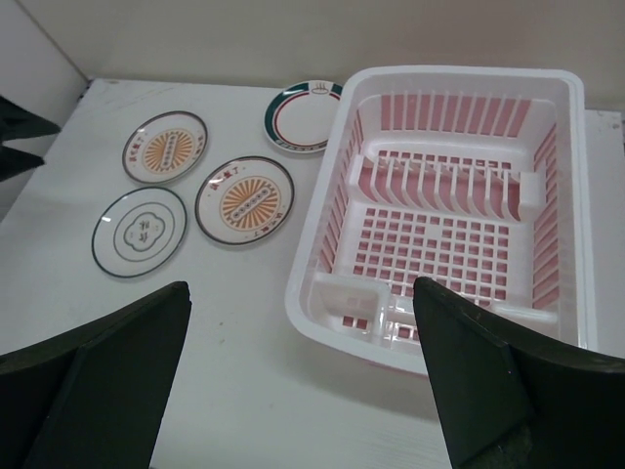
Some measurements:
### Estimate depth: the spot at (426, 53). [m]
It's 0.66m away.

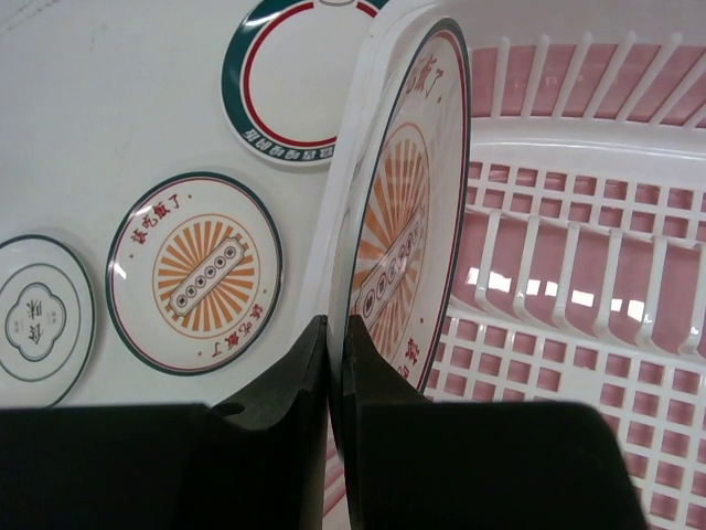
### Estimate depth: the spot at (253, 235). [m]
It's 0.38m away.

